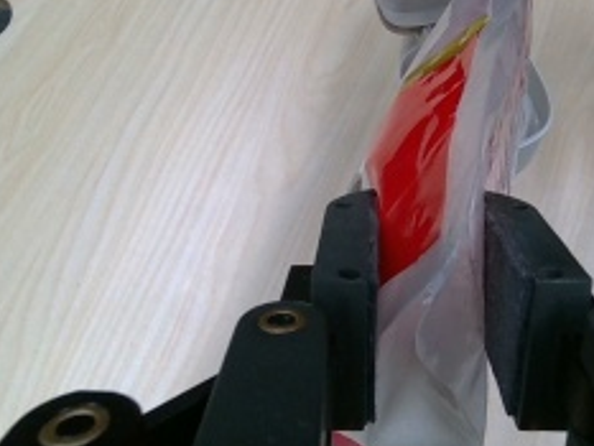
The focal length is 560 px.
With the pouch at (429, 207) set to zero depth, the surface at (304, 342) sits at -1.2 inches.
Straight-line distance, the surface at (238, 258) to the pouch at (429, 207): 10.6 inches.
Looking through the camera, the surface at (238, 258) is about 14.4 inches away.
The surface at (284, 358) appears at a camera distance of 2.8 inches.
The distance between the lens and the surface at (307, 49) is 16.6 inches.
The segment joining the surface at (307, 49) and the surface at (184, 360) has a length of 9.4 inches.
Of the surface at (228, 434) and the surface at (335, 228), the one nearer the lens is the surface at (228, 434).
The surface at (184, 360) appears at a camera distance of 13.6 inches.
